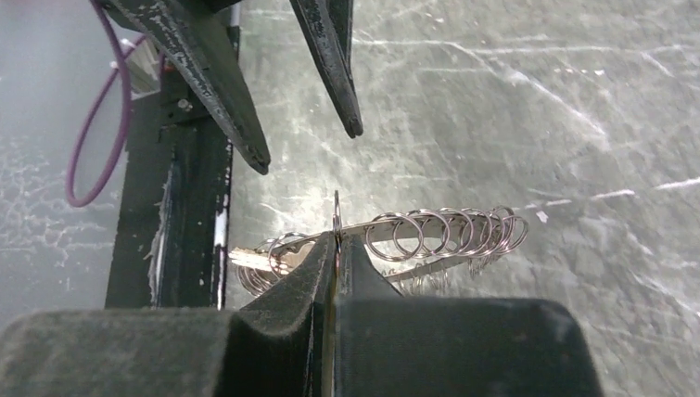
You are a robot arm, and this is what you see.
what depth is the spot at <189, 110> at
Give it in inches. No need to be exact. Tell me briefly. The estimated depth of the spot at <189, 110> from the camera is 16 in.
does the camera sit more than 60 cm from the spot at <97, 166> No
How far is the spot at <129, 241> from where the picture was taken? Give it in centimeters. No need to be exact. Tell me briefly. In this image, the depth of the spot at <129, 241> is roughly 38 cm.
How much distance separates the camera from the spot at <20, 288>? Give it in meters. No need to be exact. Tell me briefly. Measured from the camera, the spot at <20, 288> is 0.40 m away.
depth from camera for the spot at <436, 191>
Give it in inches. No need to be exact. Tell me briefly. In this image, the depth of the spot at <436, 191> is roughly 12 in.
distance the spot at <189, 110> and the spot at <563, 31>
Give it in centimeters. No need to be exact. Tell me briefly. The distance from the spot at <189, 110> to the spot at <563, 31> is 35 cm.
